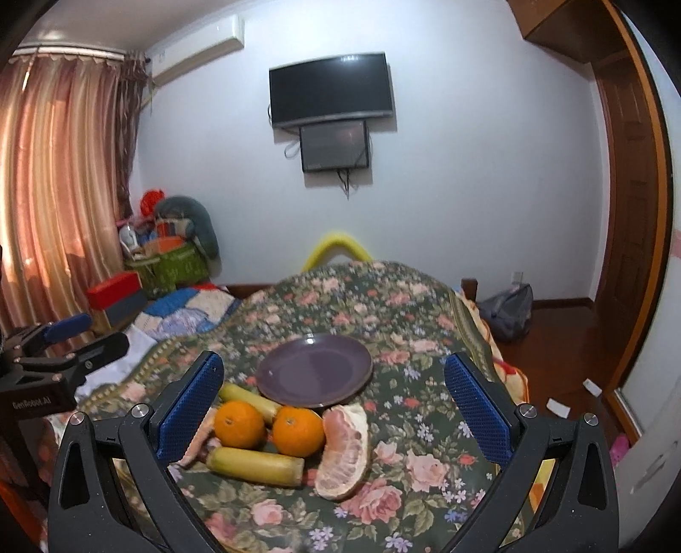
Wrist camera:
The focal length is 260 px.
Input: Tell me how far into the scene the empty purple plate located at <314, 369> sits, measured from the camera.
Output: ~43.6 centimetres
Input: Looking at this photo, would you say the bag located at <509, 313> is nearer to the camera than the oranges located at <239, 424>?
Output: No
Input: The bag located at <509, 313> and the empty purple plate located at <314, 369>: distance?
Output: ~130.3 centimetres
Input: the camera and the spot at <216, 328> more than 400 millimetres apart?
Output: Yes
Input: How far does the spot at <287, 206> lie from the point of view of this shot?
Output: ~162.7 centimetres
